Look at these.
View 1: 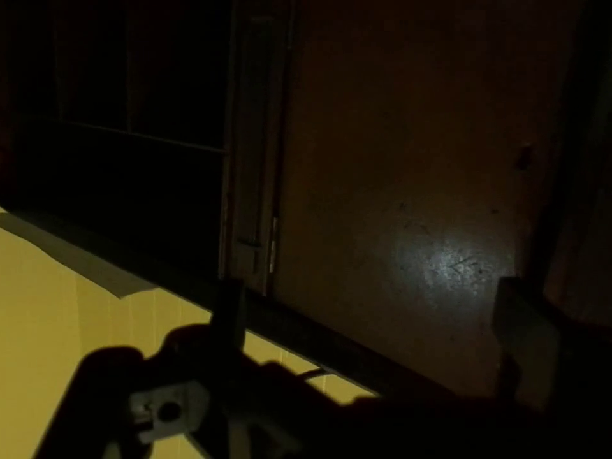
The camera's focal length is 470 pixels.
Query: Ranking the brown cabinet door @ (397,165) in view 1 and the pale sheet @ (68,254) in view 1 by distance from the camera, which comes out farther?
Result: the pale sheet
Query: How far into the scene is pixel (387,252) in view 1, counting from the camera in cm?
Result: ~26 cm
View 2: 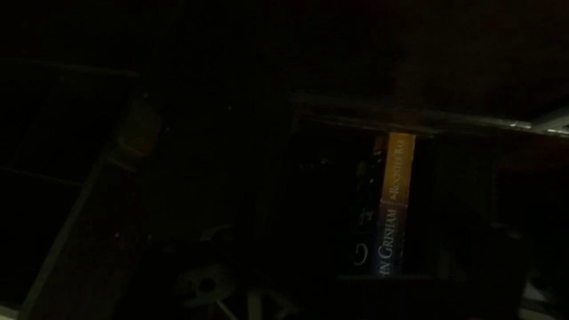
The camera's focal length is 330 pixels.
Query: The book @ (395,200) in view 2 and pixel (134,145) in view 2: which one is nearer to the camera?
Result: pixel (134,145) in view 2
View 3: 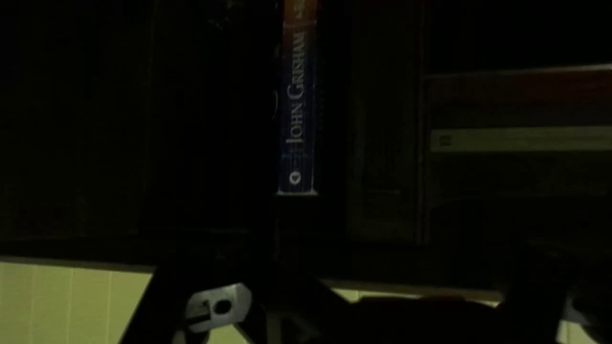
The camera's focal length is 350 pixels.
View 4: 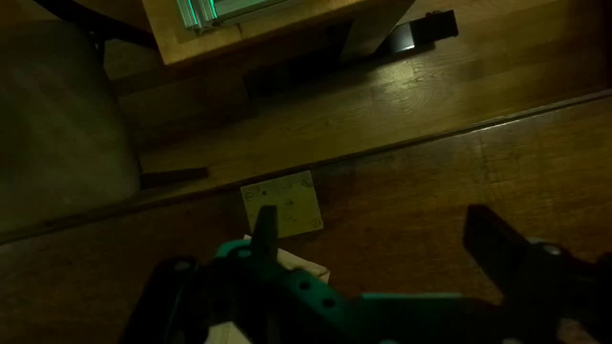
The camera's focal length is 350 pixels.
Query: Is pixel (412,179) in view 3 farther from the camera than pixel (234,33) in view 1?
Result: no
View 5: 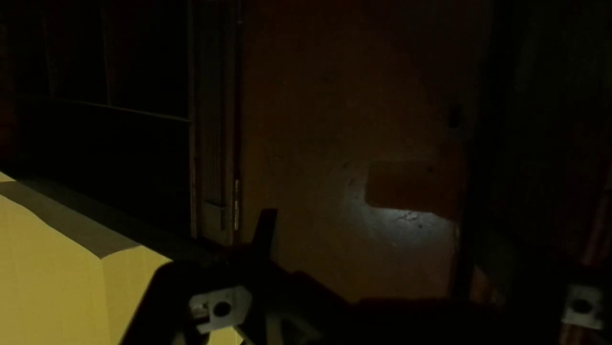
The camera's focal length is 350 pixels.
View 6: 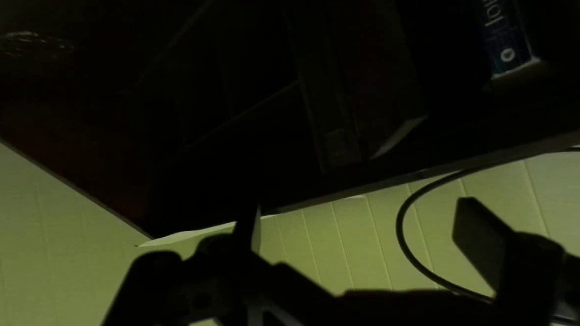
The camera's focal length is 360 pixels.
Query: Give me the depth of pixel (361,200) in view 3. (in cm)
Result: ~21 cm
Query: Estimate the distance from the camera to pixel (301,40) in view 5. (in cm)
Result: ~20 cm
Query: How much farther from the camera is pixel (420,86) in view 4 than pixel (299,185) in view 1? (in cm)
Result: 43 cm
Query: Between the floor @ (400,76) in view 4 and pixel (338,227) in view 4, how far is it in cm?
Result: ~45 cm
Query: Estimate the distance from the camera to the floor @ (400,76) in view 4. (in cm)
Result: ~71 cm
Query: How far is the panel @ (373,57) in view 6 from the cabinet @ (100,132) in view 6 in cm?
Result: ~46 cm
